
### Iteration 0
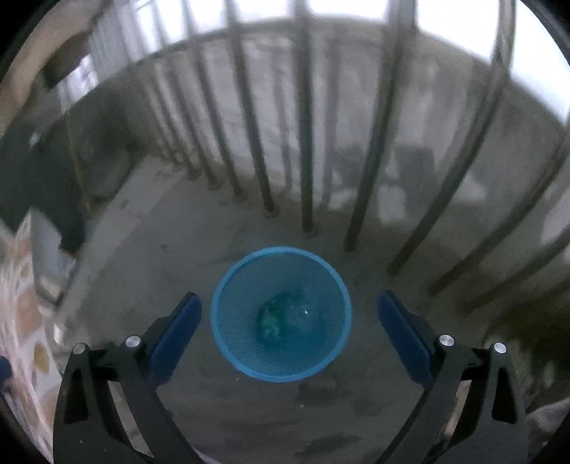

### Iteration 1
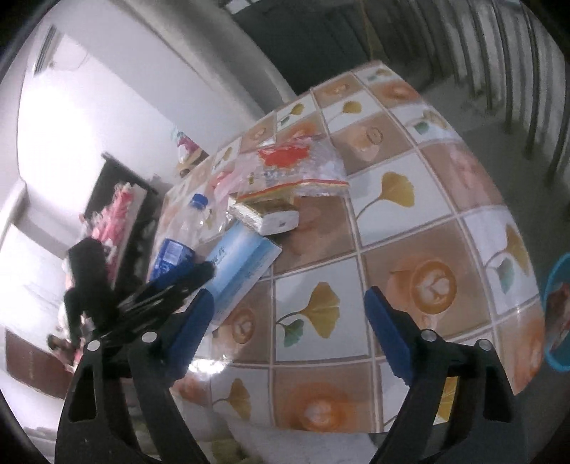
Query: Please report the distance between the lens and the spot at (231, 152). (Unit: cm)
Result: 43.1 centimetres
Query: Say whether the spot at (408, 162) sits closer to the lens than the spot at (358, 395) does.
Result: No
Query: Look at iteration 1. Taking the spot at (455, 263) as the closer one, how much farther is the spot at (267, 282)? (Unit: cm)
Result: 9.1 centimetres
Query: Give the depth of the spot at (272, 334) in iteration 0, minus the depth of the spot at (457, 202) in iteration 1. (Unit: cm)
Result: 32.4 centimetres
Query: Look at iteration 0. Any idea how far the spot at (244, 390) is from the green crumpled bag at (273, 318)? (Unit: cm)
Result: 23.1 centimetres
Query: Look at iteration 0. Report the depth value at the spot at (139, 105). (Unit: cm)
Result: 78.6 centimetres
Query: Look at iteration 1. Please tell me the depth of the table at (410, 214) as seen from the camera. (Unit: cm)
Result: 16.5 centimetres
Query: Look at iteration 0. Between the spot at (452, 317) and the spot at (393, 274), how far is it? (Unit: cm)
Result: 24.6 centimetres
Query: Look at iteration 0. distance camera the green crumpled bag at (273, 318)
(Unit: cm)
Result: 49.5 centimetres
